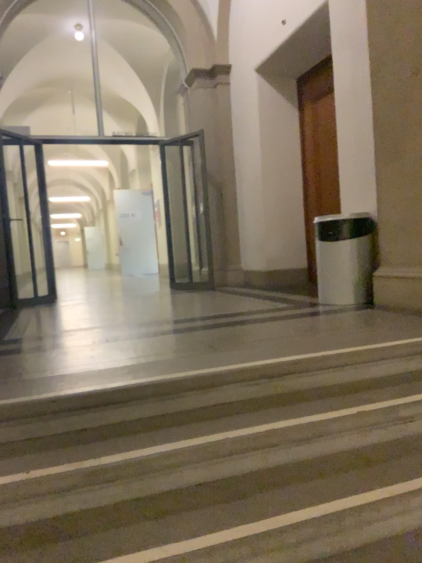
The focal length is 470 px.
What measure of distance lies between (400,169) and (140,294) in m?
2.85

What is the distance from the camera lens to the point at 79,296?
4.99 metres

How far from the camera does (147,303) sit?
434 centimetres

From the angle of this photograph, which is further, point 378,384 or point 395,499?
point 378,384

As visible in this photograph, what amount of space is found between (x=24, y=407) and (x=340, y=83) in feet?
12.1

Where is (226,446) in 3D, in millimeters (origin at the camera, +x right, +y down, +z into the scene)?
(58, 609, 1679)

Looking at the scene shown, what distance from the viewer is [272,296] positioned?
4273mm

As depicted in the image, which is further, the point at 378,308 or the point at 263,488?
the point at 378,308

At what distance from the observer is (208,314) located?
11.6 feet

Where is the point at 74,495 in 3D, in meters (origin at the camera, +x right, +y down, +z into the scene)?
(-0.44, 0.71, 1.52)

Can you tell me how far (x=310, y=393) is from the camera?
2.07 meters

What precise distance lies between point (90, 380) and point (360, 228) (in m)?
2.55

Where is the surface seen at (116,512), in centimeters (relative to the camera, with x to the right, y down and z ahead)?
(-30, 76, 150)

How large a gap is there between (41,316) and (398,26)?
11.1ft

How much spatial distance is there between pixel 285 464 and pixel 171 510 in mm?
472

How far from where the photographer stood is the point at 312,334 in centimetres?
258

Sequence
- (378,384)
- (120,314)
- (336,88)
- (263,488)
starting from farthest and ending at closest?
1. (336,88)
2. (120,314)
3. (378,384)
4. (263,488)

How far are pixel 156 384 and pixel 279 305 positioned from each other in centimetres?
200

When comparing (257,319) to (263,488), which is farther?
(257,319)

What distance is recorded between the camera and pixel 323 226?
3871mm

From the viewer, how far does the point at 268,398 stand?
79.9 inches

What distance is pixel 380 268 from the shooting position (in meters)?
3.34

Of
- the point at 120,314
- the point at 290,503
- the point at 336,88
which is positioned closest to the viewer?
the point at 290,503
